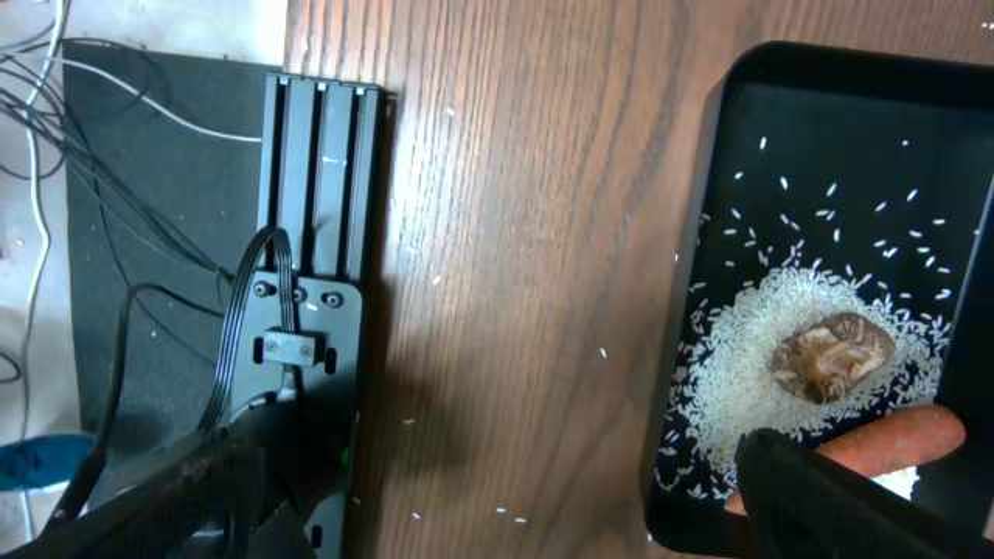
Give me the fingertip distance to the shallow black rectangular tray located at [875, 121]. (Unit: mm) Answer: 297 mm
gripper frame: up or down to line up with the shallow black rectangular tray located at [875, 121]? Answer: up
